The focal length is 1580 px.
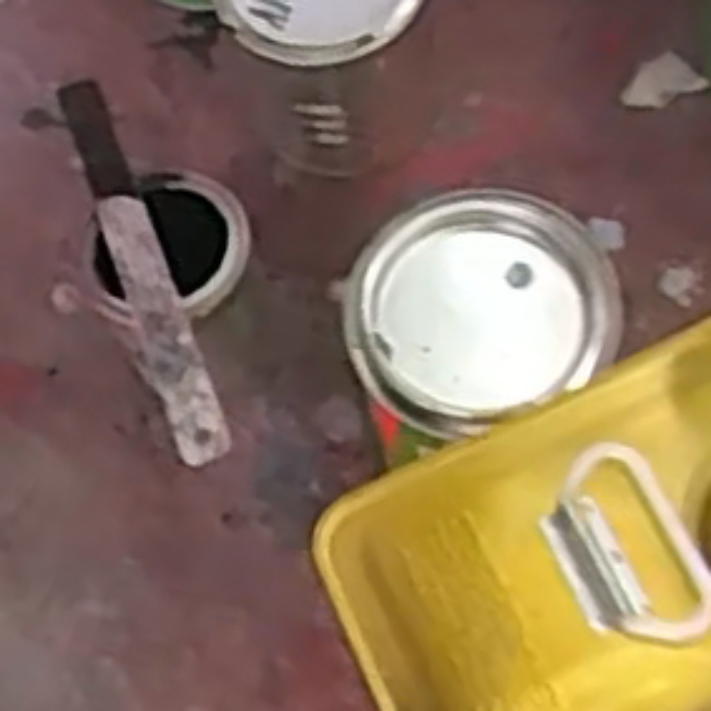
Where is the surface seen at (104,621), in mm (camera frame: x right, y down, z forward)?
(-112, 119, 740)

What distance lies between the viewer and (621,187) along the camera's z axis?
0.80m

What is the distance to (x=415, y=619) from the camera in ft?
1.54

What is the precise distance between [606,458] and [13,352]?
392 millimetres

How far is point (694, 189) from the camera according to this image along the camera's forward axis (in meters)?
0.79

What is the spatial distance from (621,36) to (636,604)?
1.530 ft

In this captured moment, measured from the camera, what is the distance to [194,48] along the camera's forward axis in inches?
34.06

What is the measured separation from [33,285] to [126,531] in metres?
0.14

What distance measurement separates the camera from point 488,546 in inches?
18.78

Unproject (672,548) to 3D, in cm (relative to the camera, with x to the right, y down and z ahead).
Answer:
(9.4, 5.7, 47.0)

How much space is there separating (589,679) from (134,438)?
374 mm

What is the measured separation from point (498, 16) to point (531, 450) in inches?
17.27

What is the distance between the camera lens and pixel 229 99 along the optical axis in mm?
850

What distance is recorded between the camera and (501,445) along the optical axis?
0.49 m

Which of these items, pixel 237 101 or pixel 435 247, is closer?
pixel 435 247

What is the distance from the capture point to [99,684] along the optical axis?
727mm

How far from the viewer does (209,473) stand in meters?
0.77

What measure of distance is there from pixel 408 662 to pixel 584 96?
0.45 meters

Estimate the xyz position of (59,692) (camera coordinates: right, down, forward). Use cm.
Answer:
(-13.0, 14.7, 73.0)
